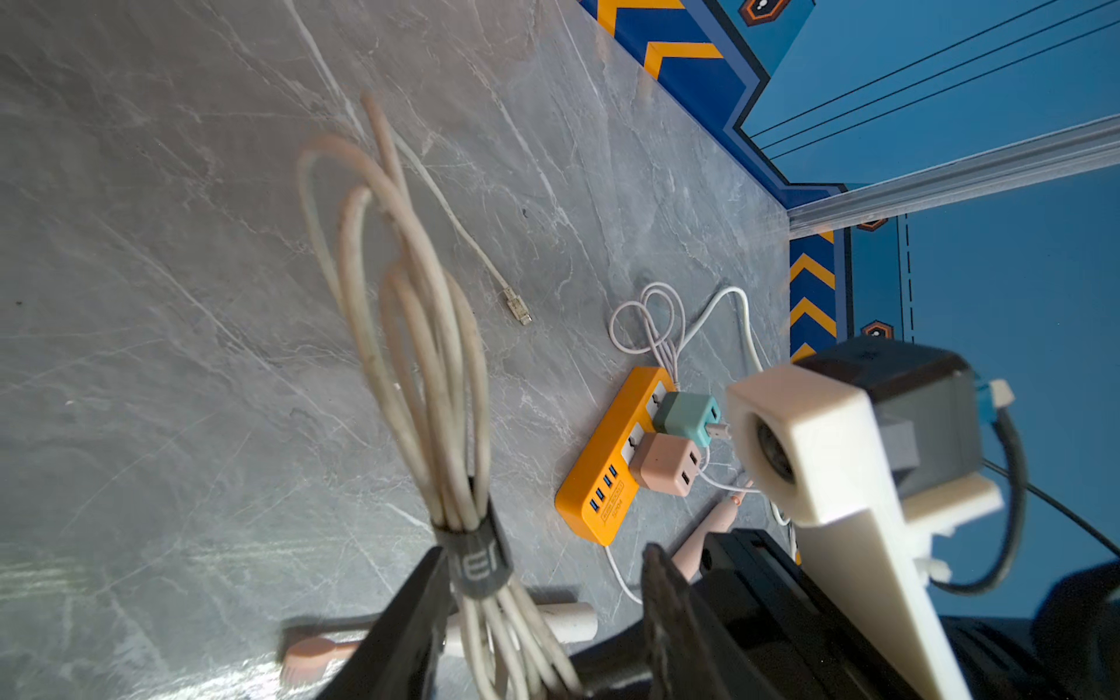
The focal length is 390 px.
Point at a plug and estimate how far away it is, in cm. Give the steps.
Pixel: (667, 458)
Edges: (635, 455), (697, 472)
Span in the image = sqrt((697 - 635)^2 + (472 - 455)^2) = 64 px
Physical span ≈ 5.1 cm
Distance from the camera = focal length * physical span / span in the image = 390 * 5.1 / 64 = 31.1 cm
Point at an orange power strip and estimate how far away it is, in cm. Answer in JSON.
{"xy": [597, 492], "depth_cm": 31.3}
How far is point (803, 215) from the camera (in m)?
0.74
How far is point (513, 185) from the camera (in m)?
0.31
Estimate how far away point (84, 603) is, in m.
0.16
